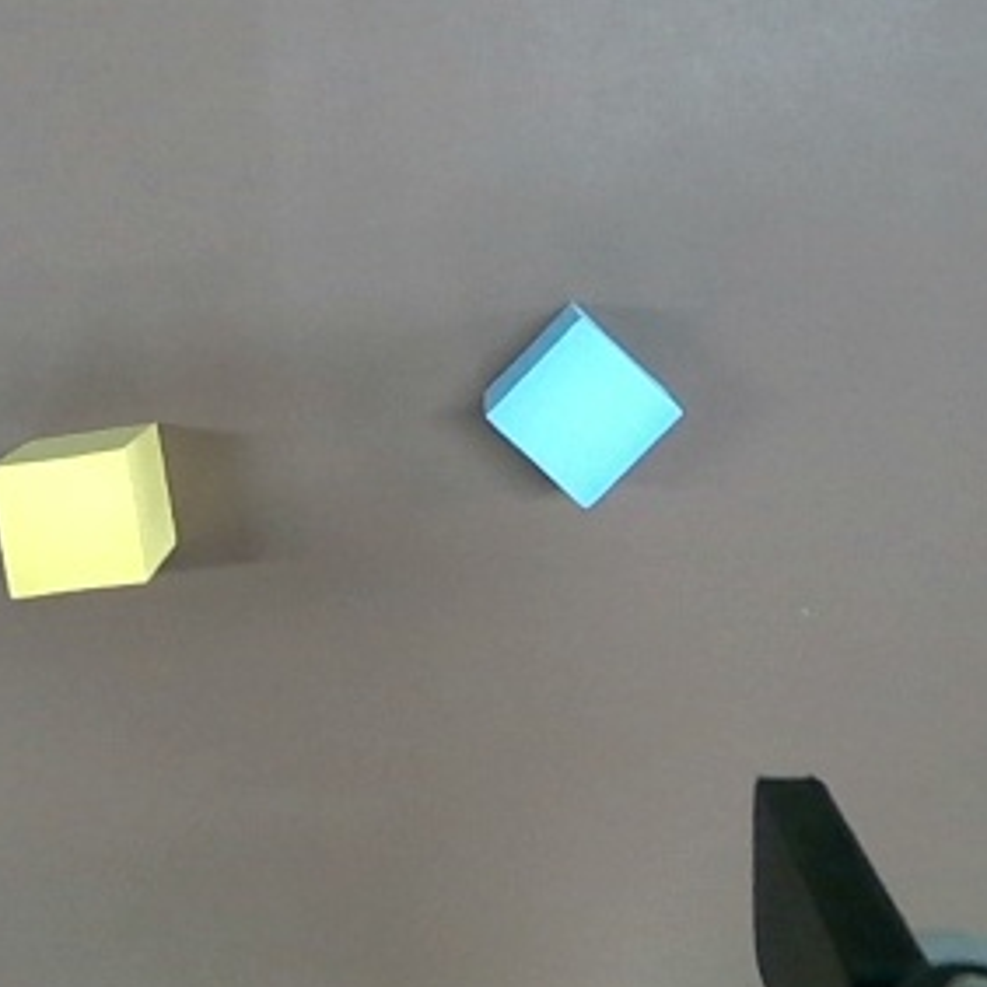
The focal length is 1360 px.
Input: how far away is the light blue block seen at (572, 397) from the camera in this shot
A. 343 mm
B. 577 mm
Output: B.
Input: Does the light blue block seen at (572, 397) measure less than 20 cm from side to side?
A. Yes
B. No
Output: A.
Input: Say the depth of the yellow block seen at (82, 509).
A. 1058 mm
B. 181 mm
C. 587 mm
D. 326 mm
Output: C.
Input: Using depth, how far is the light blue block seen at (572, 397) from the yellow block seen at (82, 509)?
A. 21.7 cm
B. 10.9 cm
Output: A.
